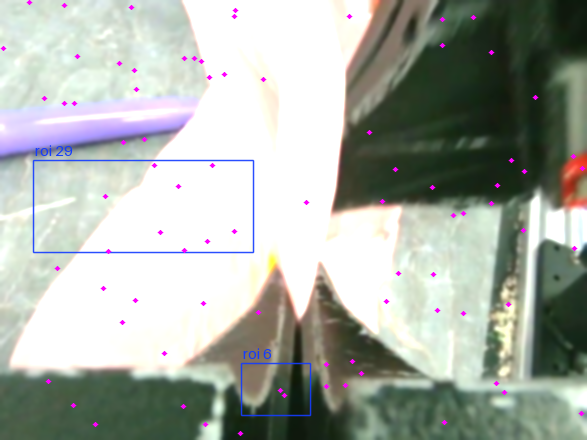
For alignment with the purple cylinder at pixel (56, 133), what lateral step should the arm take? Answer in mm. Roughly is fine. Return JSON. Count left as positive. {"left_mm": 209}
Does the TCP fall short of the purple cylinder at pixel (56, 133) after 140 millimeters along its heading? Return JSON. {"value": true}
